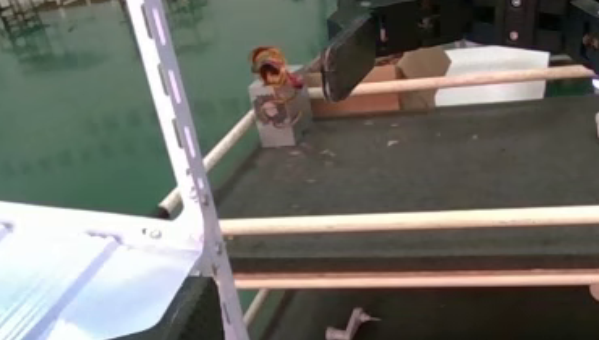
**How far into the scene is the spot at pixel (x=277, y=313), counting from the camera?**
1.475 m

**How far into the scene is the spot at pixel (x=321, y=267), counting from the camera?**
1.156 m

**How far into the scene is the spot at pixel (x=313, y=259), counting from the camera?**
1.161 m

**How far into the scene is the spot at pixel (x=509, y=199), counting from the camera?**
1.183 m

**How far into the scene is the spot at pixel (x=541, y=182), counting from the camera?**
1.218 m

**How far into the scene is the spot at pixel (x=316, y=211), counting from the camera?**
1.299 m

